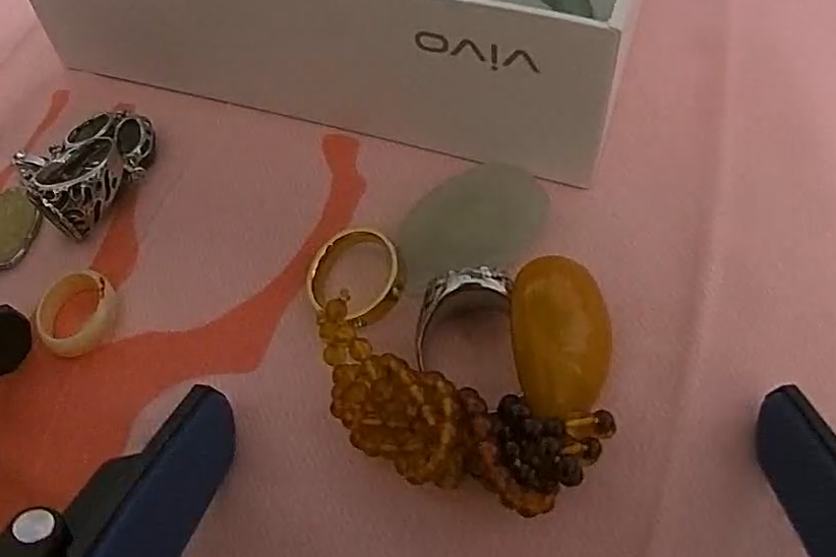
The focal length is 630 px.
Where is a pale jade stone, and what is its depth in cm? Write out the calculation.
Location: (473, 218)
Edge pixels: (398, 246), (547, 197)
Size in the image = √((547 - 398)² + (246 - 197)²) = 157 px
Actual size ≈ 3.5 cm
Distance from the camera = focal length × actual size / size in the image = 630 × 3.5 / 157 = 14.0 cm
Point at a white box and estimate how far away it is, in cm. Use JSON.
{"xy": [336, 35], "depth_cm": 13.1}
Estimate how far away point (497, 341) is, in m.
0.123
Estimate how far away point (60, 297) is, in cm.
12.5
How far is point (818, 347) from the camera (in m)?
0.120
